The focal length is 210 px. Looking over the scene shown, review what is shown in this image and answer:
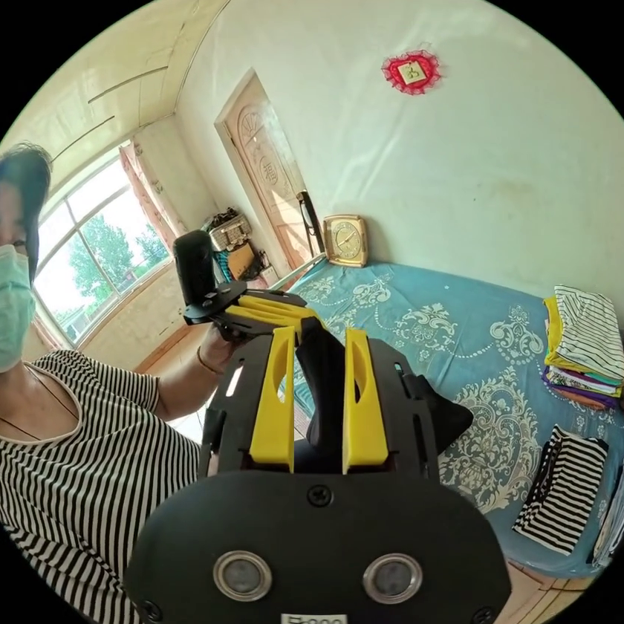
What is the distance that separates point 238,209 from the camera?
256.3 cm

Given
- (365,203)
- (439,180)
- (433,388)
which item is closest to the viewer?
(433,388)

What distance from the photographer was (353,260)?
1.45 meters

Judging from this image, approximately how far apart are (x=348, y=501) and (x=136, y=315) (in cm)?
396.3

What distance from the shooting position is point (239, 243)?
8.255 ft

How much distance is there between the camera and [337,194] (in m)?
1.32

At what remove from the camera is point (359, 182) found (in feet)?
3.72

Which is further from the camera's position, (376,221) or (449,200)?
(376,221)

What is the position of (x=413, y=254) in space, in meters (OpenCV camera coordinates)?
(0.610, -0.361, 1.165)

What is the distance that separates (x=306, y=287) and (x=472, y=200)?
3.720 ft

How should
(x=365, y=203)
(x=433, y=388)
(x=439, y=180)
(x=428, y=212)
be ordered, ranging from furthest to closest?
(x=365, y=203), (x=428, y=212), (x=439, y=180), (x=433, y=388)

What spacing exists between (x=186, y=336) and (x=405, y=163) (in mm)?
3764

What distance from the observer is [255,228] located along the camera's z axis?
2558 mm

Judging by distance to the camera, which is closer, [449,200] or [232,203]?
[449,200]

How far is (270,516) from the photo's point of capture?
0.113 feet

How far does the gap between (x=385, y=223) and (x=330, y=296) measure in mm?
573

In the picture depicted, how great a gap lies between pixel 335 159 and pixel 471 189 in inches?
32.41

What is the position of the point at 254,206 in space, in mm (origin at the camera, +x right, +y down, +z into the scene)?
(-682, -1269, 2294)

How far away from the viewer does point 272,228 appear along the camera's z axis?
2474 mm

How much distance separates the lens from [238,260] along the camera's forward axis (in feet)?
9.05

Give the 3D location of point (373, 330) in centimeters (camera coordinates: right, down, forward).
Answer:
(27.3, 8.0, 90.1)

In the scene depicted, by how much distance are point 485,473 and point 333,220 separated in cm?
156.4

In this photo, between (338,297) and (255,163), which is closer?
(338,297)
